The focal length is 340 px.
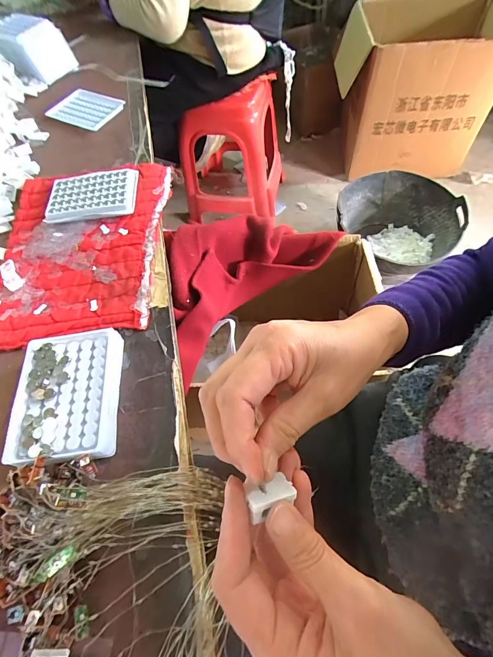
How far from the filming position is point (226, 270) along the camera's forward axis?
2.364 feet

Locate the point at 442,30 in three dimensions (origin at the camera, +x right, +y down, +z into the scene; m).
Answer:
(0.752, -1.145, 1.296)

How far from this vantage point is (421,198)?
4.042 ft

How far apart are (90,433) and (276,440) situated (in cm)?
22.4

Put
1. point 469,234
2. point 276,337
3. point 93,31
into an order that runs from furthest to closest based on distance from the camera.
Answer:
point 469,234 > point 93,31 > point 276,337

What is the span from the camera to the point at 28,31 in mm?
684

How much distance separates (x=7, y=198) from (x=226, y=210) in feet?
3.150

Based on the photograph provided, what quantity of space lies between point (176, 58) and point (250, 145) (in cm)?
34.0

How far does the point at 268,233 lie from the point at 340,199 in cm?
68.5

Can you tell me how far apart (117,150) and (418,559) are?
2.305 feet

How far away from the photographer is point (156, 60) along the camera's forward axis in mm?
972

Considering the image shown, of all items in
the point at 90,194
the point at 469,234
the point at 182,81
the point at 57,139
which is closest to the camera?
the point at 90,194

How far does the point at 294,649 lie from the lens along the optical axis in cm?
14.6

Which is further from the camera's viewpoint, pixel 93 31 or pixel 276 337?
pixel 93 31

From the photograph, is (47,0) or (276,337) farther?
(47,0)

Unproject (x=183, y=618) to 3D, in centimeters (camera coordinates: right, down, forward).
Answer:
(-4.9, 22.6, 26.3)

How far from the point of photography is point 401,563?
309mm

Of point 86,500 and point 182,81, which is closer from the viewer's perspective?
point 86,500

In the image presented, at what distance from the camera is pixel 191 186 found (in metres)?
1.373

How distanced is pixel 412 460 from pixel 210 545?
0.699ft

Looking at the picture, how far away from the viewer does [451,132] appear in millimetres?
1320

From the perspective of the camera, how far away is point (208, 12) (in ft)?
2.960

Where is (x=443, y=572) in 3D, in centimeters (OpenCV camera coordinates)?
(17.2, 21.4, 29.6)
